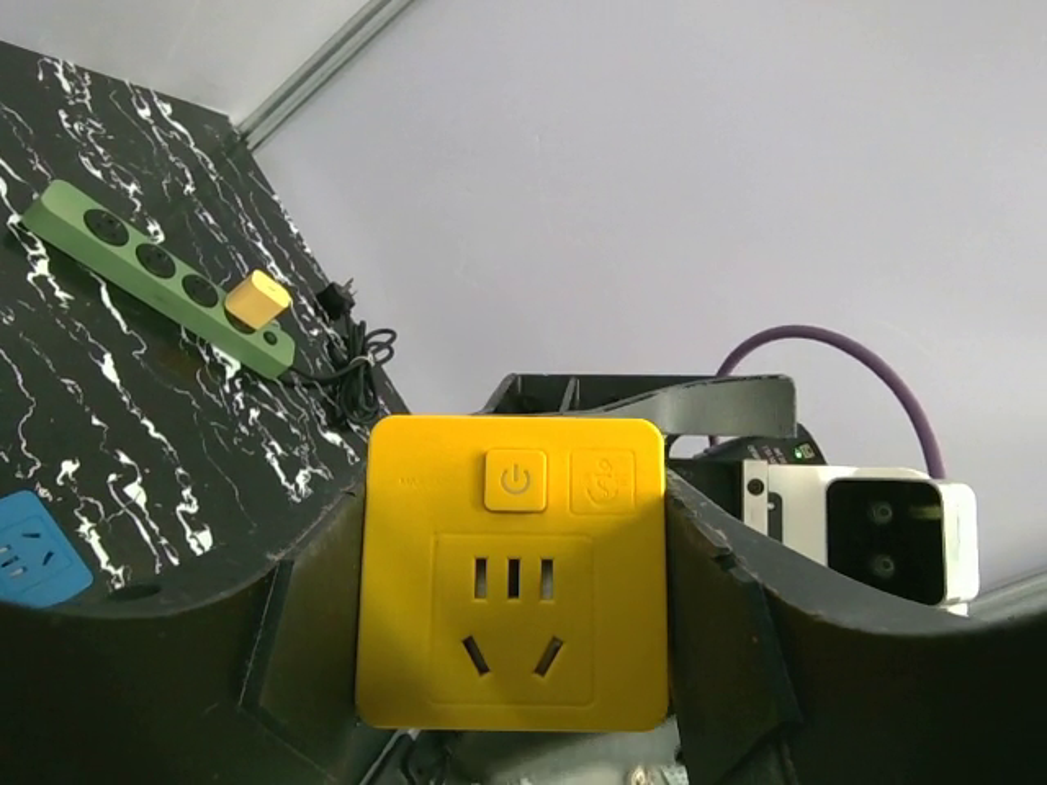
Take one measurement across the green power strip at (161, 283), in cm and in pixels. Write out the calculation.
Actual size ≈ 4.9 cm
Endpoints: (149, 302), (178, 259)
Size in pixels = √((178 − 149)² + (302 − 259)²) = 52 px
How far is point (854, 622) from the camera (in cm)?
5.9
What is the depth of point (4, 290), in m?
0.467
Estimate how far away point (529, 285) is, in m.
0.845
